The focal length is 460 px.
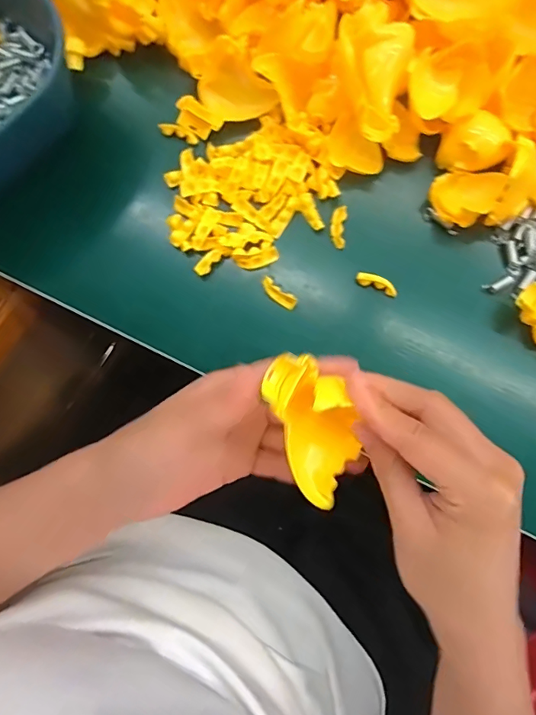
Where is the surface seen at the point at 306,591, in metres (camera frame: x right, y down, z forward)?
(0.031, 0.179, 0.367)

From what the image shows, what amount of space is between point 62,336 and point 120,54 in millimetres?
250

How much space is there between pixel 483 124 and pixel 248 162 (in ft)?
0.53

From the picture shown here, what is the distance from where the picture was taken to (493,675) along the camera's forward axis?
22.0 cm

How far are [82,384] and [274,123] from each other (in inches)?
13.55

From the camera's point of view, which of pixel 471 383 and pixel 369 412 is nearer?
pixel 369 412

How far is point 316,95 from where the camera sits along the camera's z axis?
12.37 inches

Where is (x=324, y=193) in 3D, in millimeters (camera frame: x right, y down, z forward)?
(41, -118, 324)

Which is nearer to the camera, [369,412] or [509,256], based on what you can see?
[369,412]

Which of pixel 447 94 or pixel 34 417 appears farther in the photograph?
pixel 34 417

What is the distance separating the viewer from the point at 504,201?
292mm

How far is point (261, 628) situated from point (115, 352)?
33.1cm

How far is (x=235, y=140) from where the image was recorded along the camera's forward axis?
1.102 ft

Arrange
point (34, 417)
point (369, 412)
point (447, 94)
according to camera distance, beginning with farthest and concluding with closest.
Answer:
point (34, 417) → point (447, 94) → point (369, 412)

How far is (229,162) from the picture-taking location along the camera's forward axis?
1.062ft

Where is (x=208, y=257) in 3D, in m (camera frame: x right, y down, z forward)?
(-0.042, -0.072, 0.329)

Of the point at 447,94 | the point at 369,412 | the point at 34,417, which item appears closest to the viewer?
the point at 369,412

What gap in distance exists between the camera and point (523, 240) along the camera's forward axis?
31.2 cm

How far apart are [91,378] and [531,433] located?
434mm

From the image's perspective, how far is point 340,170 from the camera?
325 mm

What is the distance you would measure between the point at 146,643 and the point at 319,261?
10.14 inches

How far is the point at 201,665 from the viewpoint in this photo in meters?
0.28

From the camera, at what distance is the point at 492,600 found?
211mm
